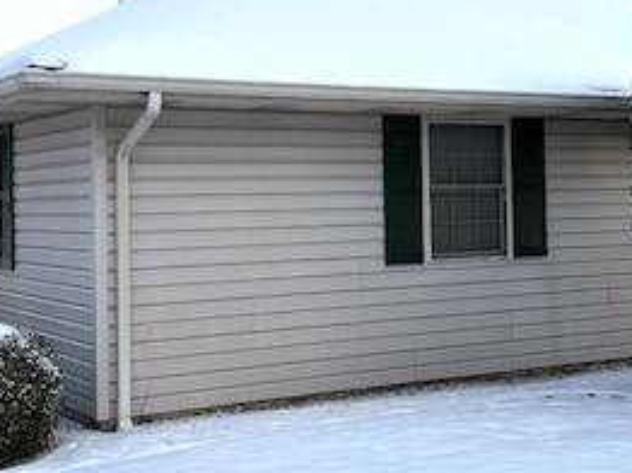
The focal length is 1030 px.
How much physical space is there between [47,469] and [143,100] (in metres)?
2.41

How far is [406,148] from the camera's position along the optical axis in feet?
27.7

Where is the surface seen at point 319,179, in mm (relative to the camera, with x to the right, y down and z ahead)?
(30, -450, 8148)

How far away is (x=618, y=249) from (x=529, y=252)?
1.05 metres

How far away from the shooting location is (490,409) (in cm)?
755

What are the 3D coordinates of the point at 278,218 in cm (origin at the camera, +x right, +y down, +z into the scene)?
(-29, -14, 798)

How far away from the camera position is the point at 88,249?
752cm

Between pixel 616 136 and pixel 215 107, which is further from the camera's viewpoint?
pixel 616 136

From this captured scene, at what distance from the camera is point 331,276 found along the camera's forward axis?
8.22m

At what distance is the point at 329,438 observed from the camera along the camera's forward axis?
670 centimetres

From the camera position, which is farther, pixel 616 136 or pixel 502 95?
pixel 616 136

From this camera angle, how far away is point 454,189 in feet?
28.7

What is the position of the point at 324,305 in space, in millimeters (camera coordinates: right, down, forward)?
(69, 537, 8198)

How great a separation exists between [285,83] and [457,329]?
280 centimetres

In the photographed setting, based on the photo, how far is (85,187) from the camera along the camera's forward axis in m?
7.56

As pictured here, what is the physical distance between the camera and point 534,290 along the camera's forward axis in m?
9.11

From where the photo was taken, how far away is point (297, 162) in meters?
8.06

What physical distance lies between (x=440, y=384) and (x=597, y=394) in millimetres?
1282

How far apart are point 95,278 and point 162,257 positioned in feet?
1.68

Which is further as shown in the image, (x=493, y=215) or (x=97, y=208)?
(x=493, y=215)

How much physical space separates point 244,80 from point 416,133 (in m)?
1.94
